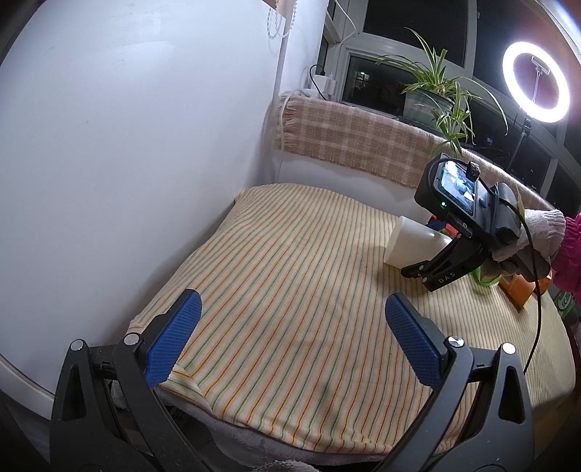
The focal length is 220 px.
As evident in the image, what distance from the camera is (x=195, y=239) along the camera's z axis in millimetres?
352

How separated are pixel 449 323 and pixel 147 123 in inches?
17.23

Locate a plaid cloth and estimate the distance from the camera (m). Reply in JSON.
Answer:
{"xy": [356, 142], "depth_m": 0.436}

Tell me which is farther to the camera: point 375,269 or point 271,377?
point 375,269

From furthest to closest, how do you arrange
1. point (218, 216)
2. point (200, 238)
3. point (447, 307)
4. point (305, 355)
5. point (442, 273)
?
point (218, 216), point (200, 238), point (447, 307), point (442, 273), point (305, 355)

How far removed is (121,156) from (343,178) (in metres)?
0.44

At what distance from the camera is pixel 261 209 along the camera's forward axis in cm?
37.5

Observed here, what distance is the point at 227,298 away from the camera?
216 millimetres

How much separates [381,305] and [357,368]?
0.09 metres

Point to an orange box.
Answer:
(523,291)

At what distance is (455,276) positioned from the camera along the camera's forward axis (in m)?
0.19

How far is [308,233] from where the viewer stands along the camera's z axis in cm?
33.7

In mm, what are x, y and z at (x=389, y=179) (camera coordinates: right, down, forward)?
(217, -112, 456)

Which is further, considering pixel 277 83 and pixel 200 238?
pixel 277 83

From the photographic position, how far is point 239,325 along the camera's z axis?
19.3 centimetres

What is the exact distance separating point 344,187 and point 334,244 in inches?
8.62

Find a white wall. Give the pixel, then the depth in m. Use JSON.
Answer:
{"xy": [127, 145], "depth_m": 0.174}

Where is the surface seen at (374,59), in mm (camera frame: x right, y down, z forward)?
(426, -870, 834)

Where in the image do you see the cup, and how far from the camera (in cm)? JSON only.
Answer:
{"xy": [414, 243], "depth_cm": 26.5}

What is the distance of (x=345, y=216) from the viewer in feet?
1.32

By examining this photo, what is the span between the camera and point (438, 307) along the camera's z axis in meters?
0.24
